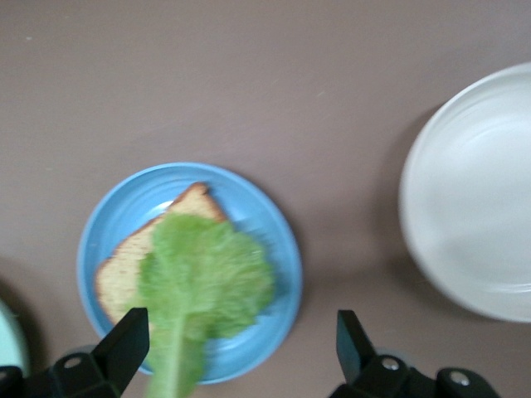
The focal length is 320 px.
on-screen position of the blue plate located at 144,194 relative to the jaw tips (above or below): above
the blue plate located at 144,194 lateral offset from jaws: left by 3.8 inches
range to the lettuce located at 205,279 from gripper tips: 3.9 inches
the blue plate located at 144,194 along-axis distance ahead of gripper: 5.1 inches
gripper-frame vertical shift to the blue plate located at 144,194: up by 2.0 inches
